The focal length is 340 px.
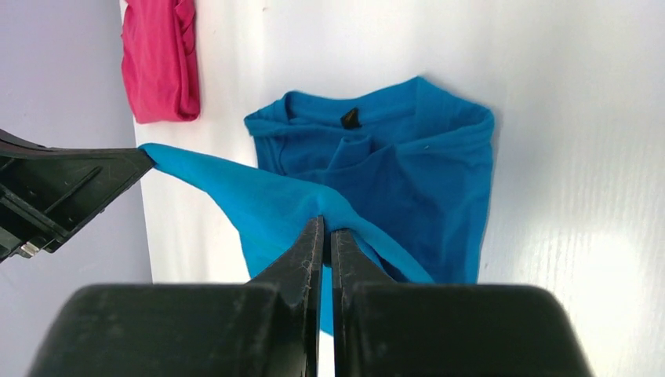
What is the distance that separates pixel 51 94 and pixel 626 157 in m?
0.807

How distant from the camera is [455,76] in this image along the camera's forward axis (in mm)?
226

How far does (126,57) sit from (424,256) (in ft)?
1.909

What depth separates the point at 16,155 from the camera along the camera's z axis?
0.233 meters

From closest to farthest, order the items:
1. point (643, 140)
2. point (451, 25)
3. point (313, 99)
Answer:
1. point (643, 140)
2. point (451, 25)
3. point (313, 99)

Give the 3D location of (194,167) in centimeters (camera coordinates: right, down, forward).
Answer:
(-9.5, -1.5, 22.8)

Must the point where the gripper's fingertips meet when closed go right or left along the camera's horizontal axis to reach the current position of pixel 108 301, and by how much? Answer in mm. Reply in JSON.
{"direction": "left", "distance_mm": 19}

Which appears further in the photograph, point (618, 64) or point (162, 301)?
point (618, 64)

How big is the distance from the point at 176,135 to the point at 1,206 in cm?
32.1

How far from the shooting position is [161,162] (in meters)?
0.261

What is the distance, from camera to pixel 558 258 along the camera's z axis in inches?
7.86

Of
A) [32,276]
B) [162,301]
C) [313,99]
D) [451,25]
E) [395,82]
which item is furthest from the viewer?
[32,276]

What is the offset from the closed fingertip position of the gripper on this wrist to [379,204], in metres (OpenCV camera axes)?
(0.039, -0.005, 0.122)

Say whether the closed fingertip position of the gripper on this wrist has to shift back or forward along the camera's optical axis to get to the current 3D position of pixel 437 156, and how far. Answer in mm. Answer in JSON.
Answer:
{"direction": "forward", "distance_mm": 79}

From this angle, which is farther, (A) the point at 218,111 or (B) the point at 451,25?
(A) the point at 218,111

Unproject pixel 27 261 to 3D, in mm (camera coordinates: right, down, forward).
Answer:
(-565, 133, 619)

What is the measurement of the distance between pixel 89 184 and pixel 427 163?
0.256 metres

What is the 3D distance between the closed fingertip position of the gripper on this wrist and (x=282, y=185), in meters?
0.044

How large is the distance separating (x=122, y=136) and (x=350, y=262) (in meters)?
0.763

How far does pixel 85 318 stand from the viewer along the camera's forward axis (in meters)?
0.032

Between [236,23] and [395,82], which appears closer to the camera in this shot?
[395,82]

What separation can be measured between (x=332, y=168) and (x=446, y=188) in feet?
0.321

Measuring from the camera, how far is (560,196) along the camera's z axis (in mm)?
194

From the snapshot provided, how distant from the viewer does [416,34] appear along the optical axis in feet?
0.786

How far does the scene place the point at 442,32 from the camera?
0.744 ft

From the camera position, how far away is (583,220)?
18.8cm

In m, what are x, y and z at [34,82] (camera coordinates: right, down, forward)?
(-0.525, -0.187, 0.588)
